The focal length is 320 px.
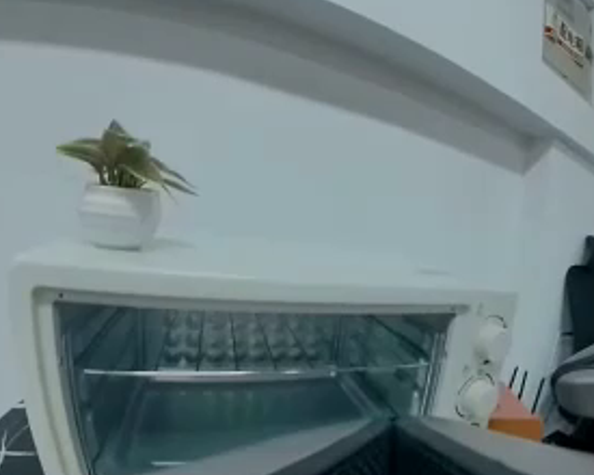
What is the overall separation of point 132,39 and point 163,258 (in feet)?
2.211

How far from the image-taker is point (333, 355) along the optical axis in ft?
1.691

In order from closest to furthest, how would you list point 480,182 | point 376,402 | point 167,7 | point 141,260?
point 141,260 → point 376,402 → point 167,7 → point 480,182

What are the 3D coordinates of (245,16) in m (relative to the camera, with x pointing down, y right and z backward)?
(-0.519, -0.146, -0.724)

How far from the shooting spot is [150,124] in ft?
2.306

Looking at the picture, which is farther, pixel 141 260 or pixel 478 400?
pixel 478 400

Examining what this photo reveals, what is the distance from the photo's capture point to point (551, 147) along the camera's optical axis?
97.5cm

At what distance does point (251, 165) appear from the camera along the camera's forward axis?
77.4 centimetres

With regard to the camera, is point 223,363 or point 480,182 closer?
point 223,363

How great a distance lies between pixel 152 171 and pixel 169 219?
20.72 inches

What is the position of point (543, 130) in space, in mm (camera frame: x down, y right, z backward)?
(-417, 866, -940)

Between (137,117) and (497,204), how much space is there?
1119 mm

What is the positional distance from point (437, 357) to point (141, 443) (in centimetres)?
31.1

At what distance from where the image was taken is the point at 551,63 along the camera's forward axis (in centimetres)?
88.4

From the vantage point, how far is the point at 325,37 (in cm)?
77.2

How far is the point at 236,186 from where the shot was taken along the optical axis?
769mm

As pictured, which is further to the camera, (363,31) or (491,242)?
(491,242)

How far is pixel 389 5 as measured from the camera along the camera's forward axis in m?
0.656

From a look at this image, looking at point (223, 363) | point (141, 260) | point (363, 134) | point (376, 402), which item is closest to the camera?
point (141, 260)

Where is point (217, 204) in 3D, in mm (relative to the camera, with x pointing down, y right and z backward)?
(-75, -181, -761)

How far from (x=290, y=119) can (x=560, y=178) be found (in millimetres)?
1072

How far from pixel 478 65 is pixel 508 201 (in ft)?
1.798

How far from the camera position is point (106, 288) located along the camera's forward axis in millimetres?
199
